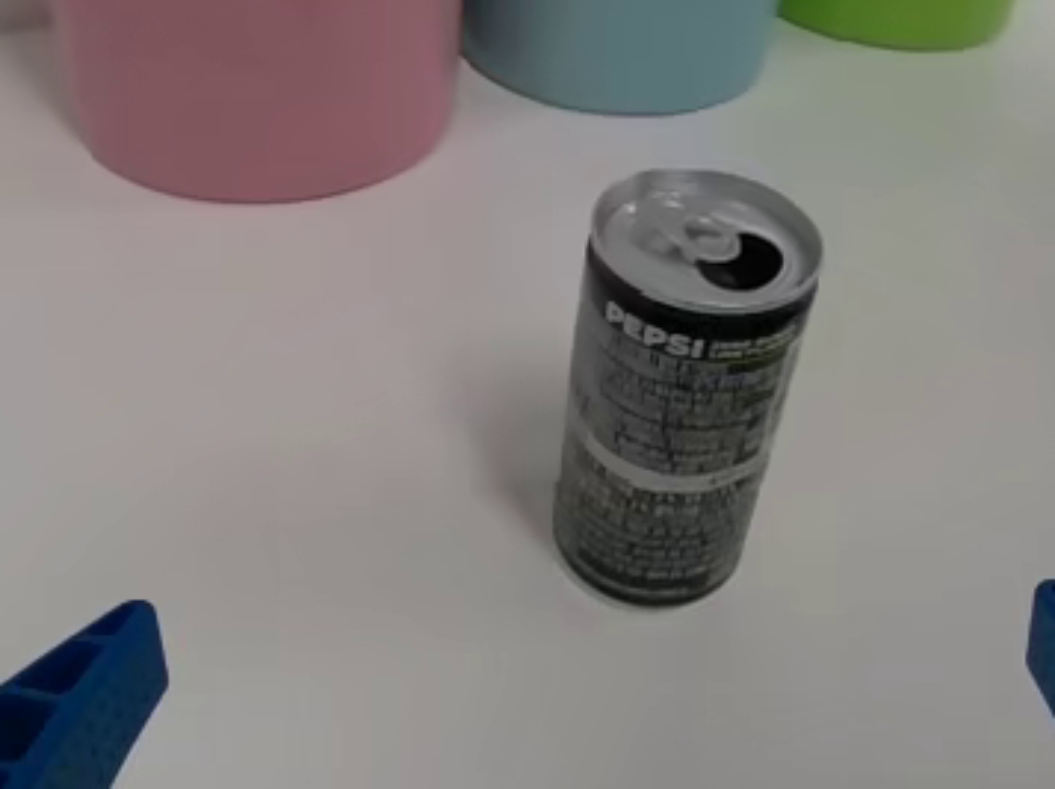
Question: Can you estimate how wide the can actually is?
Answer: About 51 millimetres

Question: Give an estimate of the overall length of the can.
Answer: About 111 millimetres

